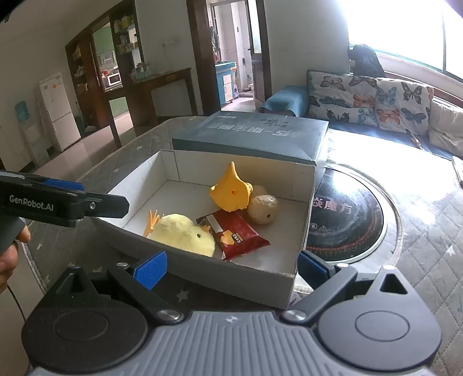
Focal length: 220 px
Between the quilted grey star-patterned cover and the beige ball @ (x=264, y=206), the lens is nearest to the beige ball.
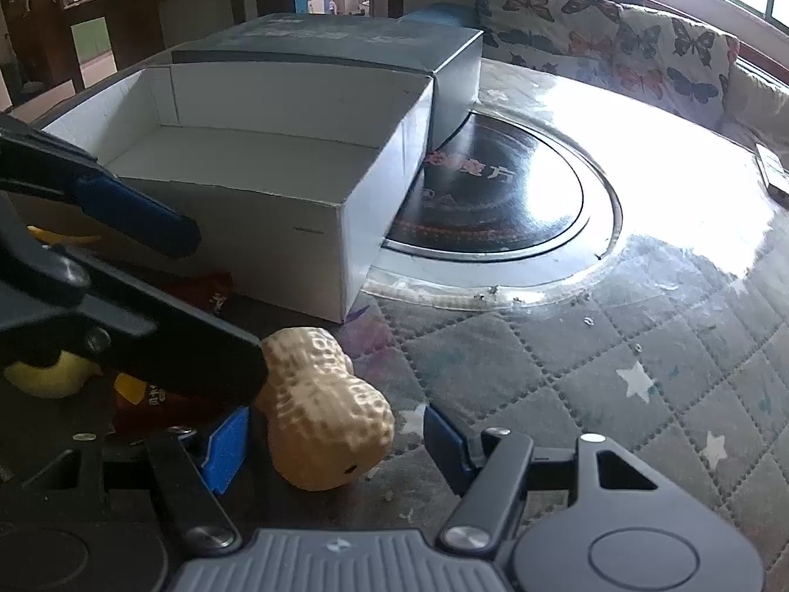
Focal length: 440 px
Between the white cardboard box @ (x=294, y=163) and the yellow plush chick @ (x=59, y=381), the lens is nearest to the yellow plush chick.
